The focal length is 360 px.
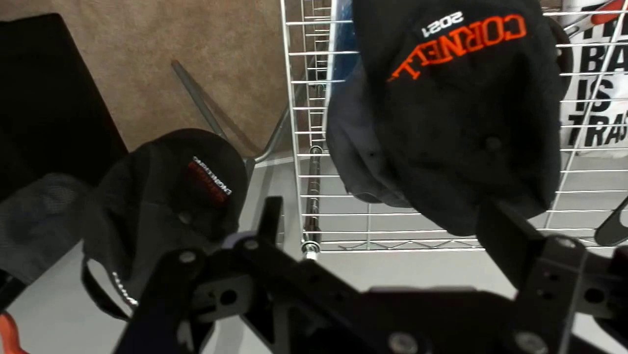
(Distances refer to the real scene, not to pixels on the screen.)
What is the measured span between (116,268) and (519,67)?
386mm

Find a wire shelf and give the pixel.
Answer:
(309, 247)

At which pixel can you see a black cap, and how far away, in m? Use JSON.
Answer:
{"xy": [466, 113], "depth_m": 0.320}

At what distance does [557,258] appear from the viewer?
10.7cm

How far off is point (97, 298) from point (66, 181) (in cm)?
23.8

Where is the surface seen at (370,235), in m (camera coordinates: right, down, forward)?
(0.077, 0.082, 0.509)

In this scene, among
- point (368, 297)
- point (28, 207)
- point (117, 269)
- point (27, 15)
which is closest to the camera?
point (368, 297)

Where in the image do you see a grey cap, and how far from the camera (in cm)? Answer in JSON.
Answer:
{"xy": [358, 142], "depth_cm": 36.6}

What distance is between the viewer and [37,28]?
116.9 centimetres

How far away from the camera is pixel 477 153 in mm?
332

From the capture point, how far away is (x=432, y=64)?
30.8 centimetres

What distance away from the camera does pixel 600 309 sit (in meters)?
0.114

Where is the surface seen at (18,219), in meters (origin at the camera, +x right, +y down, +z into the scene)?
(-0.376, 0.053, 0.456)

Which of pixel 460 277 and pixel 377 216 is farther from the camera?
pixel 460 277

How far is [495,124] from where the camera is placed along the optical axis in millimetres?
317

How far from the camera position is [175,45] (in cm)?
131.0

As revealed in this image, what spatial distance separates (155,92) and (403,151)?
4.272 feet

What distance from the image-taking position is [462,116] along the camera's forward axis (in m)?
0.322

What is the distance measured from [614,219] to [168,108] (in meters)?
1.400

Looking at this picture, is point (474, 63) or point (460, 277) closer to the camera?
point (474, 63)
